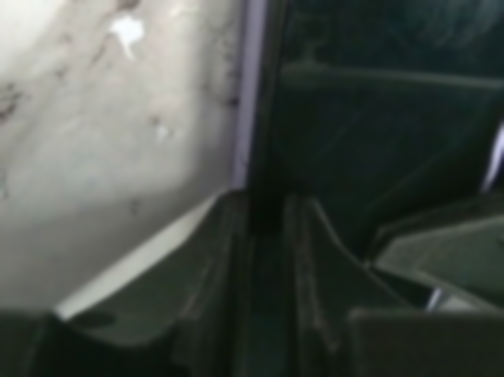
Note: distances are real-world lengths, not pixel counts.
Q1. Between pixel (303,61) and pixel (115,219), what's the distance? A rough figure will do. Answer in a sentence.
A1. The segment joining pixel (303,61) and pixel (115,219) has a length of 6 centimetres.

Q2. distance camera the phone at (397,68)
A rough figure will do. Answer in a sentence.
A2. From the lens, the phone at (397,68) is about 14 centimetres away.

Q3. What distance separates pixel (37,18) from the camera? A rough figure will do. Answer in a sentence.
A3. The estimated depth of pixel (37,18) from the camera is 10 centimetres.

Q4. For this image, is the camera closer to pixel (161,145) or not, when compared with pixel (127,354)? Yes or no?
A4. no

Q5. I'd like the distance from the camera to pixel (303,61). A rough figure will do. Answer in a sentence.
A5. Pixel (303,61) has a depth from the camera of 13 centimetres.

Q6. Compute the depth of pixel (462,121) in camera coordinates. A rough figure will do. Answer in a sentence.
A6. From the viewpoint of this photo, pixel (462,121) is 15 centimetres away.

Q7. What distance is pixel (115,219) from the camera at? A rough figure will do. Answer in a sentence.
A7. Looking through the camera, pixel (115,219) is about 14 centimetres away.

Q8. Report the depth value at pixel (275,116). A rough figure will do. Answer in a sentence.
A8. In camera coordinates, pixel (275,116) has a depth of 14 centimetres.

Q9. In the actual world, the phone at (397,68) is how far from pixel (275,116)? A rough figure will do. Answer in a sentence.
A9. As the crow flies, the phone at (397,68) to pixel (275,116) is 3 centimetres.

